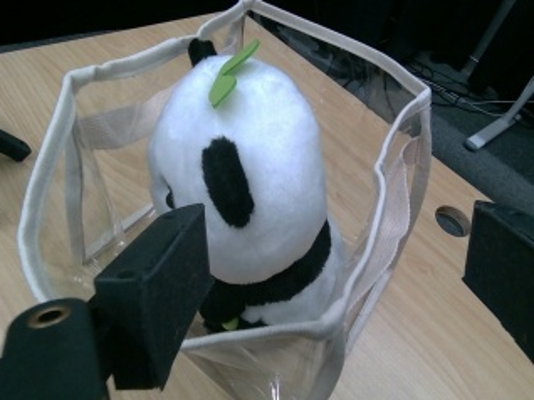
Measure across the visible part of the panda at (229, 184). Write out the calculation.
Physical span ≈ 10.5 cm
Edge pixels: (152, 201), (323, 165)
Span in pixels = √((323 − 152)² + (201 − 165)²) = 175 px
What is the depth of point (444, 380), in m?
0.335
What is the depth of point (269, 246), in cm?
18.4
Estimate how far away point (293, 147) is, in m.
0.181
